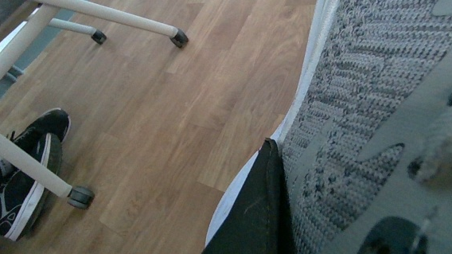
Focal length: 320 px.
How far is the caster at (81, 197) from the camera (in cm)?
81.5
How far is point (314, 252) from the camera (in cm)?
6.2
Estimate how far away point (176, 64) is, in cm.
94.6
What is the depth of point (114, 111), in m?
0.962
